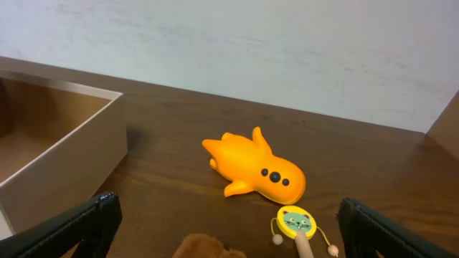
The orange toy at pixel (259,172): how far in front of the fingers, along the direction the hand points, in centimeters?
18.0

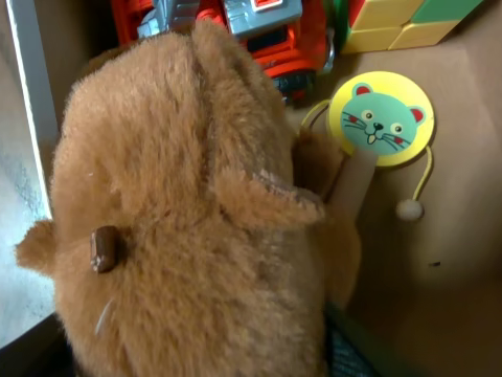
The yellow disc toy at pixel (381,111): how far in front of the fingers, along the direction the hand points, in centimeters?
9.9

